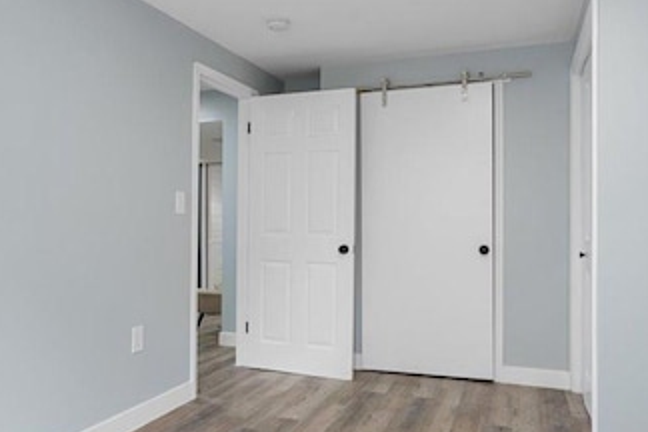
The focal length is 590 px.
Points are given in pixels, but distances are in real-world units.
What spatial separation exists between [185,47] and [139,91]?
2.02 feet

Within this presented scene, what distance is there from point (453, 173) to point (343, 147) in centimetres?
80

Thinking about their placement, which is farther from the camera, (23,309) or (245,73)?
(245,73)

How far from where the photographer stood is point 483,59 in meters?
4.28

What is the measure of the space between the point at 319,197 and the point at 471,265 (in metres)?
1.17

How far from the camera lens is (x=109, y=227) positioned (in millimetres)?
2845

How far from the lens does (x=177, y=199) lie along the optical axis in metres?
3.42

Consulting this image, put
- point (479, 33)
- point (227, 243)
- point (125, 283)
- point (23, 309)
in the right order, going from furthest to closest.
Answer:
point (227, 243) → point (479, 33) → point (125, 283) → point (23, 309)

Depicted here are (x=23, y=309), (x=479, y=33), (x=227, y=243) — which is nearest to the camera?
(x=23, y=309)

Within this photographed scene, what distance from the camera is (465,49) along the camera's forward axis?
425 centimetres

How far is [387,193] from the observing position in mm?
4404

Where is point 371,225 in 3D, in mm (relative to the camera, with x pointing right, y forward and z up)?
(336, 4447, -67)

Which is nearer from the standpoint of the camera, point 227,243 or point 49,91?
point 49,91

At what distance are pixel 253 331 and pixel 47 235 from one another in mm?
2233

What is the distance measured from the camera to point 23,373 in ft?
7.66

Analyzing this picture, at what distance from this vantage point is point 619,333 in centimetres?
252

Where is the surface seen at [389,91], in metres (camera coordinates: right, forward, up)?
(0.47, 4.44, 0.93)

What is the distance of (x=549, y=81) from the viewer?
13.6 ft

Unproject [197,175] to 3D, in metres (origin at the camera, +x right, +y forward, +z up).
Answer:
(-0.81, 3.64, 0.26)

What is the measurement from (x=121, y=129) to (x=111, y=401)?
4.50 ft

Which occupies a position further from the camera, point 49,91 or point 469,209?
point 469,209

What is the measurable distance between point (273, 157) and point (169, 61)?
1.26m

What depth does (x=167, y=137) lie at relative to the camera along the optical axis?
3325 mm
